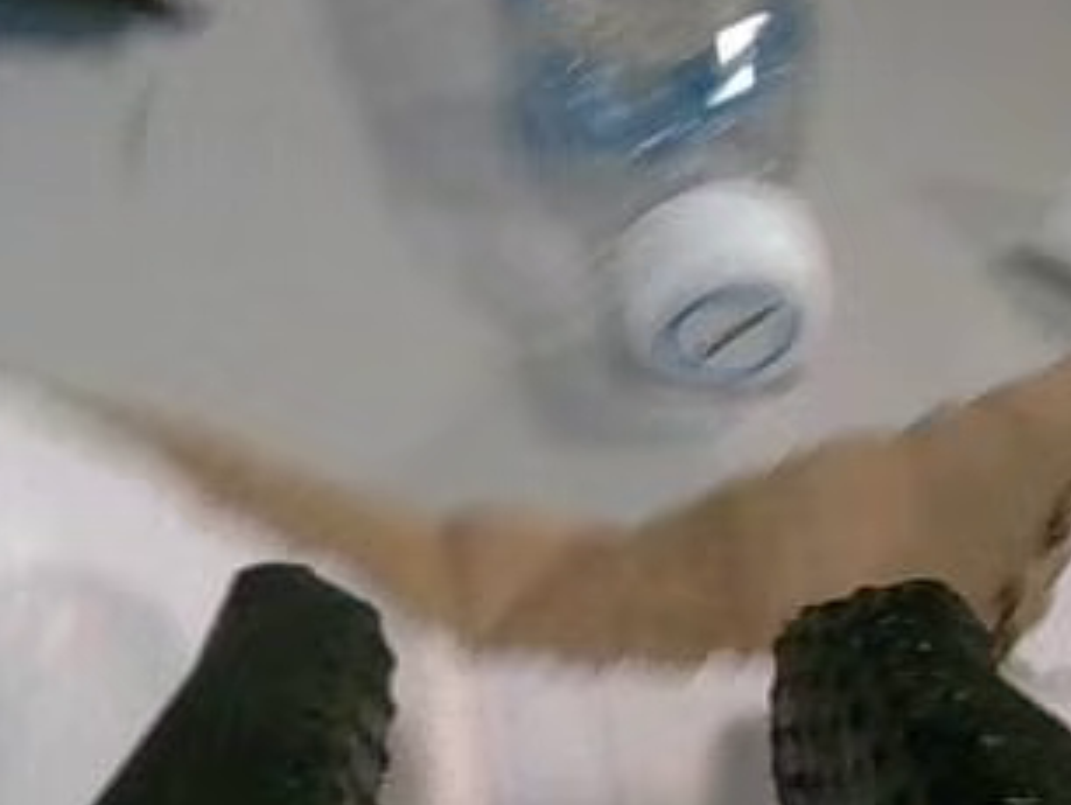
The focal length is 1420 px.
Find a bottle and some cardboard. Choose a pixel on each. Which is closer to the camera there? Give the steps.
Bottle: pixel (659, 29), depth ≈ 22.2 cm
Cardboard: pixel (750, 561), depth ≈ 17.0 cm
Depths: 17.0 < 22.2
Closer: cardboard
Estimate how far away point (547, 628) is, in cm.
17.0
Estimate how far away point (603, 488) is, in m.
0.199
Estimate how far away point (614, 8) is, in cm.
22.1
